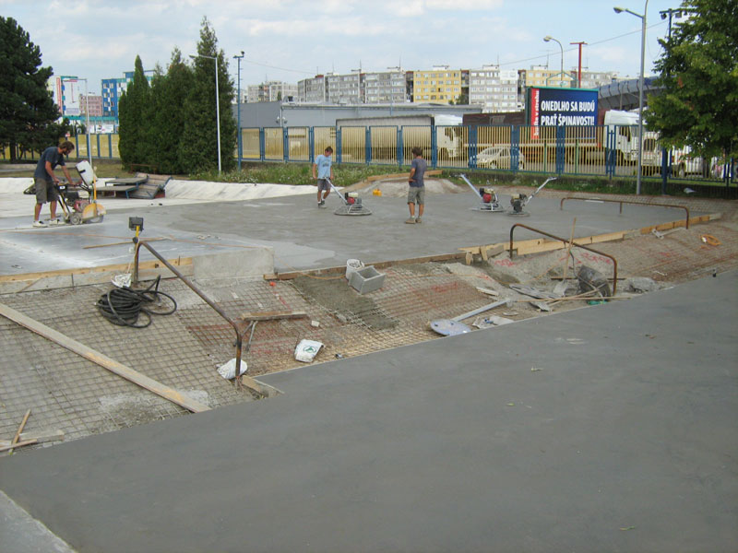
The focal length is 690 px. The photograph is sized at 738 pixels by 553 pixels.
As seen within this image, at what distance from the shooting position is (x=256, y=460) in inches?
207

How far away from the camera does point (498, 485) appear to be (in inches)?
187

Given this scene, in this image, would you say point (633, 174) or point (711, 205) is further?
point (633, 174)

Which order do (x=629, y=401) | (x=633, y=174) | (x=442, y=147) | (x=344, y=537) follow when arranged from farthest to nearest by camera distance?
(x=442, y=147) → (x=633, y=174) → (x=629, y=401) → (x=344, y=537)

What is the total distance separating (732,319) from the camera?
9562 millimetres

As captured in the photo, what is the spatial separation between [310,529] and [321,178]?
47.7ft

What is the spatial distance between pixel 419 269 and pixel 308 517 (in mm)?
7138

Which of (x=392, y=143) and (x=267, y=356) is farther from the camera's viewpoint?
(x=392, y=143)

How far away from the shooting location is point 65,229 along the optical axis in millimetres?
12156

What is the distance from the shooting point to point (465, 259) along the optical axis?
12023 millimetres

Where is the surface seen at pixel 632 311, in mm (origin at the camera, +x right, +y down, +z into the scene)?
(3837, 517, 10031)

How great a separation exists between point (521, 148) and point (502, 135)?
3.07 feet

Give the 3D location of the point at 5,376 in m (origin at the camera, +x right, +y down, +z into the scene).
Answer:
(-3.52, 0.97, 6.66)

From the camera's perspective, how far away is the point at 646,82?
41.5 m

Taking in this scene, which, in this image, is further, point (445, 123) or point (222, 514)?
point (445, 123)

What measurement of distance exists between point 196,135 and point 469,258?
21699 mm

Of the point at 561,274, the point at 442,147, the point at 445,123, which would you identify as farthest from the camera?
the point at 445,123

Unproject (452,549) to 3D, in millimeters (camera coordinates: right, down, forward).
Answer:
(480, 1573, 3961)

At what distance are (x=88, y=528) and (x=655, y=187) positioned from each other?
20325 mm

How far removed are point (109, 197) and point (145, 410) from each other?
19.0 m

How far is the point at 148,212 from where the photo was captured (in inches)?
666

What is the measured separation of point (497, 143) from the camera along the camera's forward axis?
25.8 m

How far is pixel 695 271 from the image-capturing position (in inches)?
538
